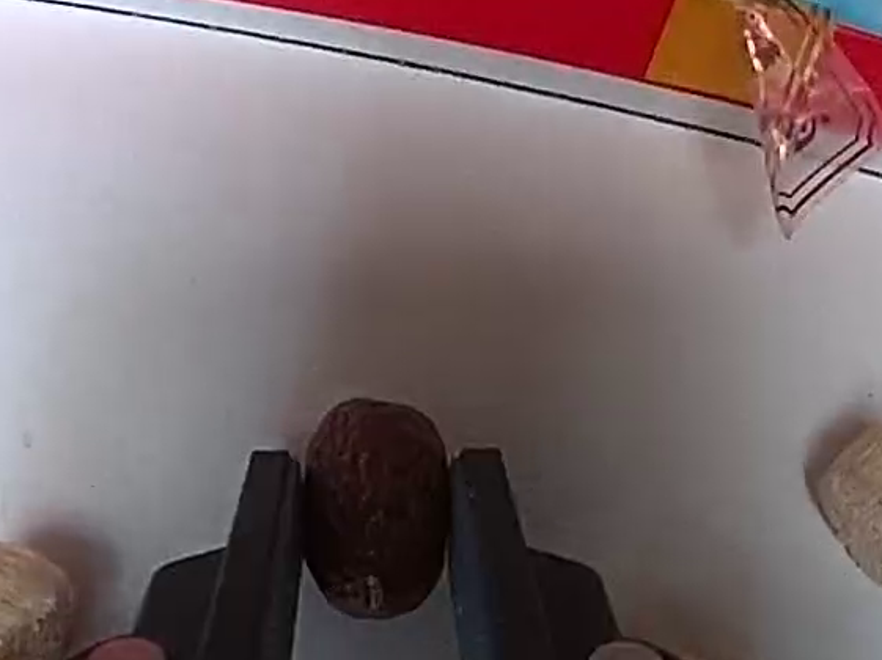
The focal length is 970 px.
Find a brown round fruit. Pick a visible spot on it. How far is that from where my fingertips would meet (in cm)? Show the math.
Where the fingertips would meet: at (365, 492), depth ≈ 13.1 cm
Brown round fruit: at (373, 456), depth ≈ 11.5 cm
Forward = object depth - fingertip depth = 11.5 - 13.1 = -1.6 cm
Right of the fingertips ≈ 0.1 cm
Down from the fingertips ≈ -0.9 cm
Distance = √(forward² + right² + down²) = √((-1.6)² + 0.1² + (-0.9)²) = 1.8 cm
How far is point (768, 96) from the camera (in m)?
0.12
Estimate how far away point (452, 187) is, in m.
0.14
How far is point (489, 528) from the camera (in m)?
0.10
